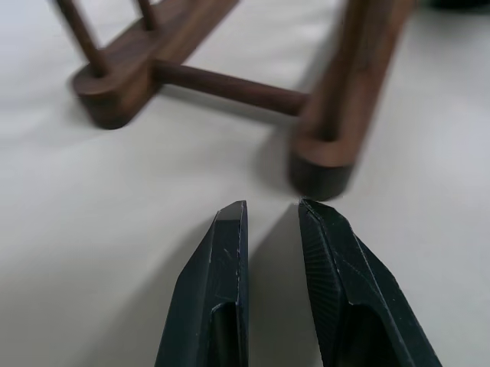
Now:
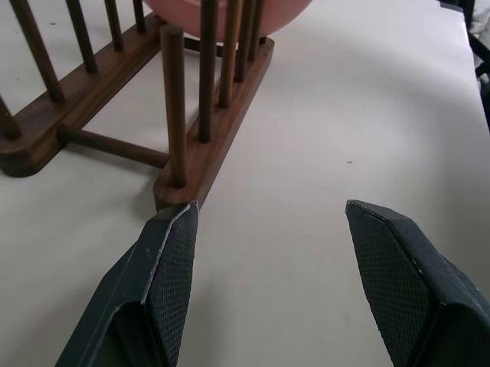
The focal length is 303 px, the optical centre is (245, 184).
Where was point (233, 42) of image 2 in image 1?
out of view
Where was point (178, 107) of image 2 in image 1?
moved
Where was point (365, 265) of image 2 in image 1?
on the gripper
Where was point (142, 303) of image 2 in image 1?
on the gripper
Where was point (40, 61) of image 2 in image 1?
out of view
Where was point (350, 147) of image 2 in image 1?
out of view
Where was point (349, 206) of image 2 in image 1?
on the gripper
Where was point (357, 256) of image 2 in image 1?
on the gripper
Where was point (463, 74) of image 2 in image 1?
out of view
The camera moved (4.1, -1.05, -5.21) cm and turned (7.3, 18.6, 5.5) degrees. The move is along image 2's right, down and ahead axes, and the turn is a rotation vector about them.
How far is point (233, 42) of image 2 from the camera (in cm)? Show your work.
Match in image 1: out of view, so can't triangulate
Depth ≈ 17.8 cm
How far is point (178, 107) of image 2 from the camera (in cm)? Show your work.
Match in image 1: it moved, so can't triangulate
Depth ≈ 12.7 cm
